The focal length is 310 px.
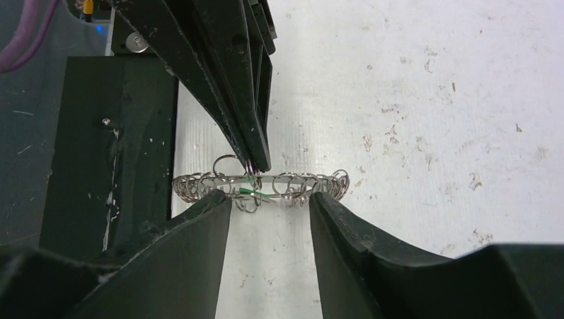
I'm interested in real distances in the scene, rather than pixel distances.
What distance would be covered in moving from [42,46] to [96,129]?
139 millimetres

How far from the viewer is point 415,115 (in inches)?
14.99

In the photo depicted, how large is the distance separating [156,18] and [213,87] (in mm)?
42

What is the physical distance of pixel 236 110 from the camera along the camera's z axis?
172mm

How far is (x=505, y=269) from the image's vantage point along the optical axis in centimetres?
3.3

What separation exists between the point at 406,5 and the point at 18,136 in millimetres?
517

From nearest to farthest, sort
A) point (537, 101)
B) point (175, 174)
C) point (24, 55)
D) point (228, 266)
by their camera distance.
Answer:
point (228, 266), point (175, 174), point (24, 55), point (537, 101)

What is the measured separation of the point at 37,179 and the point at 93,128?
0.266 feet

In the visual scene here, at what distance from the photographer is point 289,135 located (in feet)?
1.196

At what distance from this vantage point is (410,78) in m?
0.393

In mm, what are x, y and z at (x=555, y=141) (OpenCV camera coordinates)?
(337, -23, 383)

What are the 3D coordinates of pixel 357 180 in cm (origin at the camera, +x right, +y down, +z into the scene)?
(8.6, 2.4, 35.5)

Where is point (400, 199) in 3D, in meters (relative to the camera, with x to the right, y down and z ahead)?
(0.135, 0.046, 0.353)

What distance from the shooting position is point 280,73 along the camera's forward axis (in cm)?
38.4

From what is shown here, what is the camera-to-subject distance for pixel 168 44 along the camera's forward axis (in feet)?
0.479

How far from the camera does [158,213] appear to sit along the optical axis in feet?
1.092

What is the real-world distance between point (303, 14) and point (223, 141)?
0.668 ft

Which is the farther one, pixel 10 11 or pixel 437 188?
pixel 10 11

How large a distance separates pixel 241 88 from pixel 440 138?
0.300m

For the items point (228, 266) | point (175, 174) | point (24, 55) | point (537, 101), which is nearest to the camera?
point (228, 266)

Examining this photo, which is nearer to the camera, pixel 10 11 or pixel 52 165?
pixel 52 165

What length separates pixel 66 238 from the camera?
1.048ft
